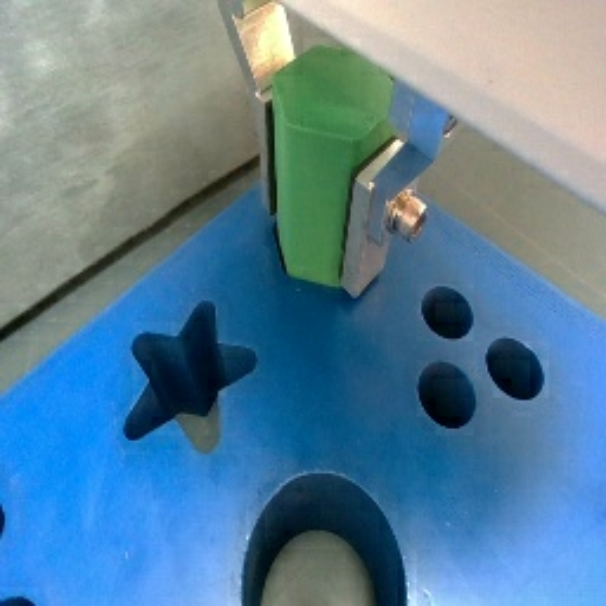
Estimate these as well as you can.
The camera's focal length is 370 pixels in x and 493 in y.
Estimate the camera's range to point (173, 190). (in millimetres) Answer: 235
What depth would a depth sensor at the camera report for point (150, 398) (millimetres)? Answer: 134
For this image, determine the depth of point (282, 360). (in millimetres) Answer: 131
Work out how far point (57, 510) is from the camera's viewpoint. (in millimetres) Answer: 108
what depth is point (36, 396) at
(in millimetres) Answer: 129
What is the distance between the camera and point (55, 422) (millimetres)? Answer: 124
